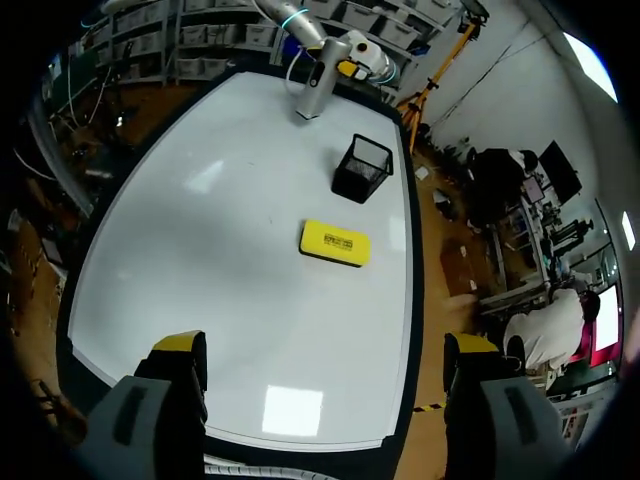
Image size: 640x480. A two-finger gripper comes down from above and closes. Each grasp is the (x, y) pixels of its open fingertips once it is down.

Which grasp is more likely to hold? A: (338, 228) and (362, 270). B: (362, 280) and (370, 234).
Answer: A

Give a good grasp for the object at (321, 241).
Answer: [[329, 273], [335, 224]]

